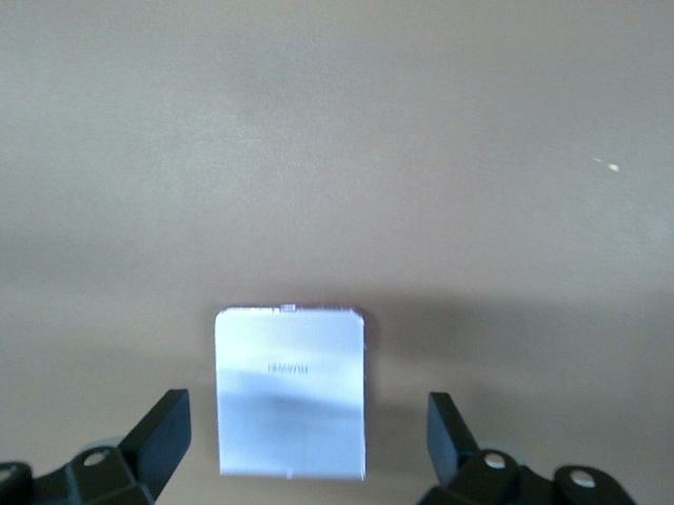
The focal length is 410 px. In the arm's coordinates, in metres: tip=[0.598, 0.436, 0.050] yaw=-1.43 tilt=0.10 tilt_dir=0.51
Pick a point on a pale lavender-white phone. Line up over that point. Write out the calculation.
Pale lavender-white phone: pixel (291, 391)
Spot straight below the gripper: (319, 376)
Gap right in the image ~ -0.013 m
Gap up in the image ~ -0.007 m
Image right, in the arm's axes = (cos(yaw), sin(yaw)) = (cos(-1.43), sin(-1.43)) = (0.140, -0.990)
Image up, in the arm's axes = (-sin(yaw), cos(yaw)) = (0.990, 0.140)
Move = gap right * image right + gap up * image up = -0.013 * (0.140, -0.990) + (-0.007) * (0.990, 0.140) = (-0.009, 0.012) m
New position = tip + move = (0.598, 0.436) + (-0.009, 0.012) = (0.589, 0.448) m
Distance to move = sqrt((-0.009)**2 + 0.012**2) = 0.015 m
Already lined up (within 0.02 m)? 0.015 < 0.02, so yes
